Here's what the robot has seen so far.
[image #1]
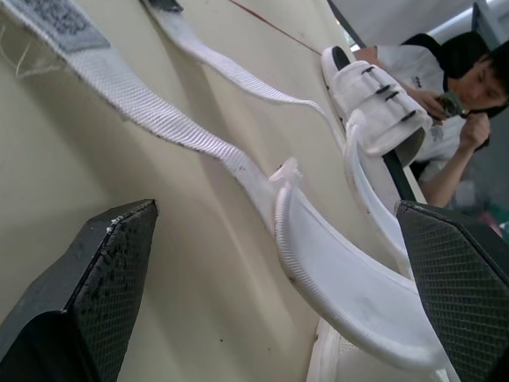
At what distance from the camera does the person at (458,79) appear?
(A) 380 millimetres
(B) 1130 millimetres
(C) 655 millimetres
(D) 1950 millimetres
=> (B)
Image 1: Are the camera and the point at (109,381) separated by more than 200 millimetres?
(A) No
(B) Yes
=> (A)
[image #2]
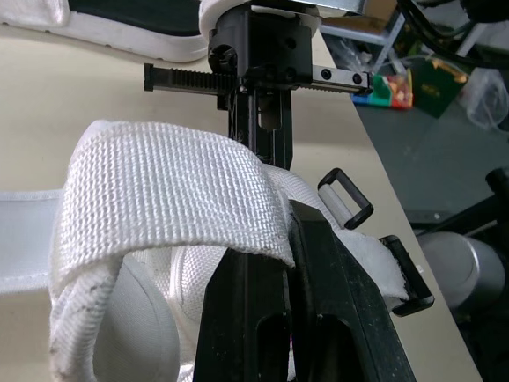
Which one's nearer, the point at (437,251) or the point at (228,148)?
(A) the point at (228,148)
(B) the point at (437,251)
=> (A)
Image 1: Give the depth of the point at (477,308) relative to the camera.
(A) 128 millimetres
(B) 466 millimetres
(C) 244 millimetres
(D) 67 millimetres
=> (D)
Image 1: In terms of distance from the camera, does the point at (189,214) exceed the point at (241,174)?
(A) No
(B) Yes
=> (B)
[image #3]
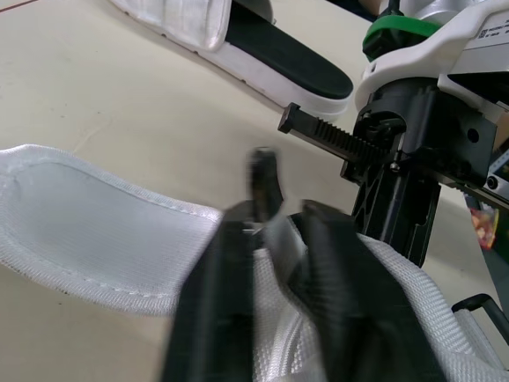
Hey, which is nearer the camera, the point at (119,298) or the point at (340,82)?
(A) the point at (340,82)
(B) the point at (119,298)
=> (B)
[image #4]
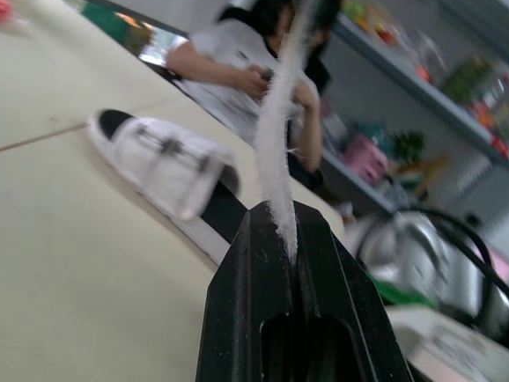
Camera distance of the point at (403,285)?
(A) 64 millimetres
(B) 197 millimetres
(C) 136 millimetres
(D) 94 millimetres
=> (B)
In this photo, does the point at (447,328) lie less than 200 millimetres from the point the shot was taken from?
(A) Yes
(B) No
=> (A)
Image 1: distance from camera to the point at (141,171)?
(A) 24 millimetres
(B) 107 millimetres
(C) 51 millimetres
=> (B)
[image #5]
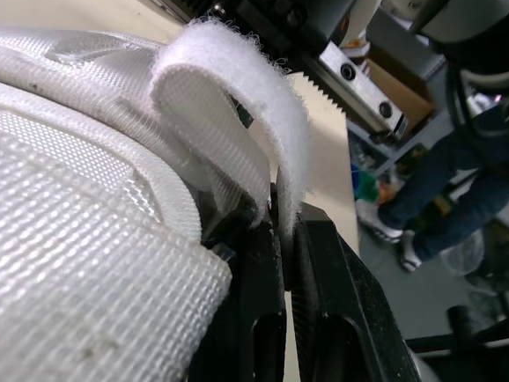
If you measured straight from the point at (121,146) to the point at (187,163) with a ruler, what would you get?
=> 14 millimetres.
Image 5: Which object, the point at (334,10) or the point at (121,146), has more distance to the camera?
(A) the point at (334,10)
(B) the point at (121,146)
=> (A)
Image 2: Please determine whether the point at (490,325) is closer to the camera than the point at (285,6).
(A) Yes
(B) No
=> (B)
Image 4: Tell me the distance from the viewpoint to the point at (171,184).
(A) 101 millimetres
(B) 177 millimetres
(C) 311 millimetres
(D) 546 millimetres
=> (C)
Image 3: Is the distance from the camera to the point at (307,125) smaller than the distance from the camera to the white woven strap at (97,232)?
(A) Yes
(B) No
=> (B)
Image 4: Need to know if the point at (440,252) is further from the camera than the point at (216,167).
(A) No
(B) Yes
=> (A)
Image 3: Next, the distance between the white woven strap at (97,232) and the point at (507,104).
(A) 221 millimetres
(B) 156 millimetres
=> (B)
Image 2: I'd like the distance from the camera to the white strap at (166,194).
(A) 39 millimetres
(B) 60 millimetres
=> (B)
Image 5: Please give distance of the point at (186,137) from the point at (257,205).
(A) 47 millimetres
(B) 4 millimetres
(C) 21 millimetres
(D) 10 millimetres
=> (C)
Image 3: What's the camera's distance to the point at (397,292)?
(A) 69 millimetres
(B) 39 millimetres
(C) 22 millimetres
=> (A)
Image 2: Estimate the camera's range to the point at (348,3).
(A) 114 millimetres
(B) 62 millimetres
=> (A)
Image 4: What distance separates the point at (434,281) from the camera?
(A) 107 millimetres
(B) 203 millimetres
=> (B)
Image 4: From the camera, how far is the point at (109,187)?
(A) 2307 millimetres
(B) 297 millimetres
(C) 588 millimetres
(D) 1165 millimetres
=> (B)
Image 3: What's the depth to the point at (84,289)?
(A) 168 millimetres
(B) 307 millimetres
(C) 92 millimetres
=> (C)
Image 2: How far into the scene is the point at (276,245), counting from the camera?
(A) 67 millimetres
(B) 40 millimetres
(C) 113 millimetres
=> (A)
